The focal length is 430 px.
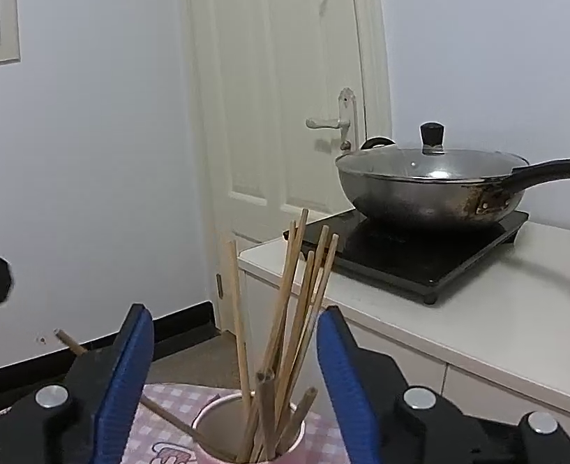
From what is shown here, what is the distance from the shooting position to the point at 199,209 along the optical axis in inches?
71.82

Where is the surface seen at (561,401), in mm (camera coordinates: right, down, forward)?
(259, 157, 318)

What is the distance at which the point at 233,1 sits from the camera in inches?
51.30

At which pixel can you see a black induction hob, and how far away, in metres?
(430, 256), 0.552 metres

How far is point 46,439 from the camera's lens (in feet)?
0.206

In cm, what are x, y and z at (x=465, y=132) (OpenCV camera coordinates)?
(38.6, -20.3, 84.1)

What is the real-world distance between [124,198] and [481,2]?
4.609 feet

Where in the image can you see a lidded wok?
(430, 186)

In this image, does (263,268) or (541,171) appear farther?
(263,268)

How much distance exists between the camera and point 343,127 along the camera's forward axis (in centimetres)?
108.5

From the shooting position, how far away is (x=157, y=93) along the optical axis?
1.593 metres

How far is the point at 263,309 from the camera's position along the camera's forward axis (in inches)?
26.89

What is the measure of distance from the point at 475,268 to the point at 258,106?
964mm

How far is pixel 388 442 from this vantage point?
2.84 inches

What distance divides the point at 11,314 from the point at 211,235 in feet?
2.949

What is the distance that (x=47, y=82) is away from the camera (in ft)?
4.336

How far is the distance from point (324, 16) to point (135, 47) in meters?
0.838

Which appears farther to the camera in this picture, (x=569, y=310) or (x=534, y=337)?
(x=569, y=310)

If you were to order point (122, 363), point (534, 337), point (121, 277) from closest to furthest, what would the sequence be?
point (122, 363)
point (534, 337)
point (121, 277)
